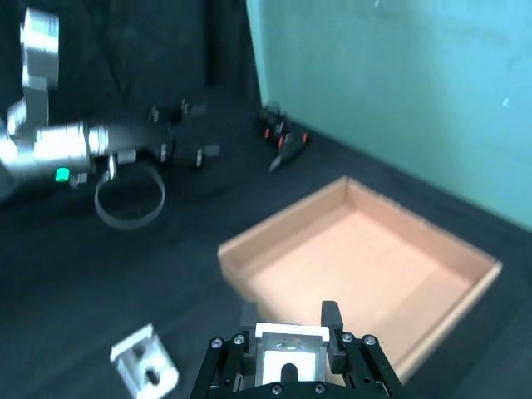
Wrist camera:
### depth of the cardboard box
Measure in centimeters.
~35.6 centimeters.

